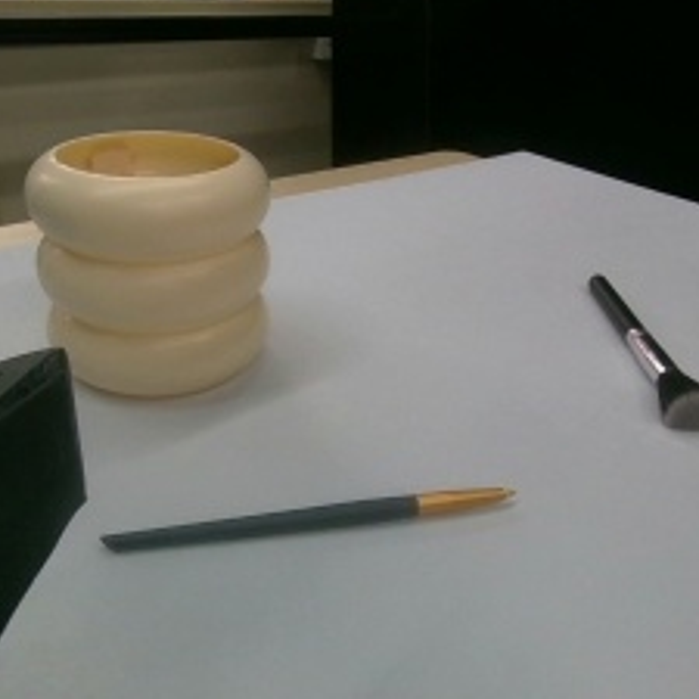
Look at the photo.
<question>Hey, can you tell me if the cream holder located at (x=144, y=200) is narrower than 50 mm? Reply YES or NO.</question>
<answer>NO</answer>
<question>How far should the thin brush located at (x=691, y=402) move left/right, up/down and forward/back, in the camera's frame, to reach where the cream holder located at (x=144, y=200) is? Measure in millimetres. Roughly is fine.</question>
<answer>Left: 231 mm, up: 82 mm, back: 45 mm</answer>
